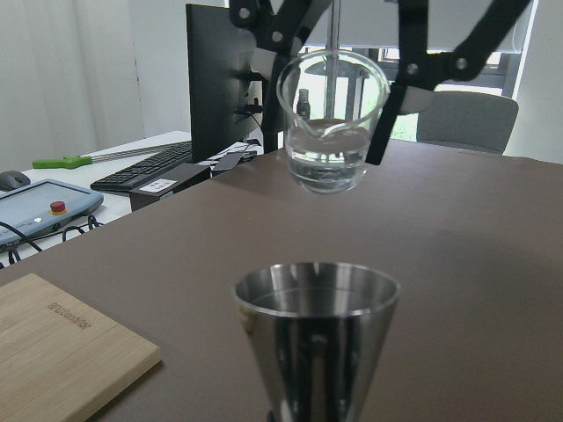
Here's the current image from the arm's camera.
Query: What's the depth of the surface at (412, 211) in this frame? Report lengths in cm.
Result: 75.4 cm
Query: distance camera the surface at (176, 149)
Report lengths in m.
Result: 1.361 m
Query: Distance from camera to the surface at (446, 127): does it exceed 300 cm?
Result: No
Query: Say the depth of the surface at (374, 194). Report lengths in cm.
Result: 82.8 cm
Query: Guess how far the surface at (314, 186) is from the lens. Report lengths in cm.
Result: 24.8 cm
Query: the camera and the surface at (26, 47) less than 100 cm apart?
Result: No
